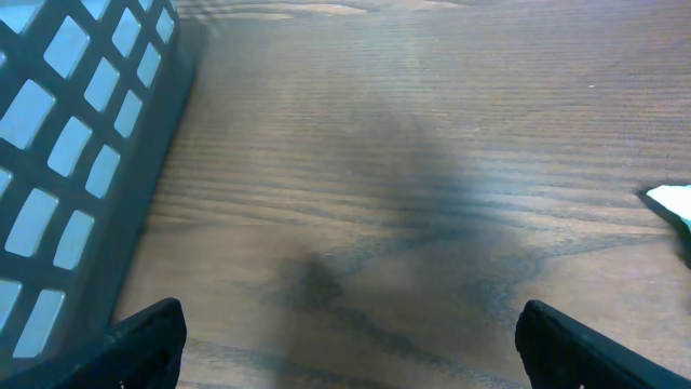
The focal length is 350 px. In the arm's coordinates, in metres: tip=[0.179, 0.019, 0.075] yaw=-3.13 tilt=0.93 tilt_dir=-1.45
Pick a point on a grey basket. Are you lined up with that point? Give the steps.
Grey basket: pixel (97, 75)
Spot straight below the gripper: (367, 341)
Offset right in the picture ≈ -0.120 m
Offset up in the picture ≈ 0.109 m
Picture right, in the arm's axes = (cos(yaw), sin(yaw)) = (cos(-3.13), sin(-3.13)) = (-1.000, -0.012)
Picture up, in the arm's axes = (-sin(yaw), cos(yaw)) = (0.012, -1.000)
Move = offset right × picture right + offset up × picture up = -0.120 × (-1.000, -0.012) + 0.109 × (0.012, -1.000) = (0.121, -0.108) m
Goal = tip + move = (0.179, 0.019) + (0.121, -0.108) = (0.300, -0.089) m
Distance to move = √(0.121² + (-0.108)²) = 0.162 m
Lined up (within 0.02 m)? 0.162 ≥ 0.02, so no
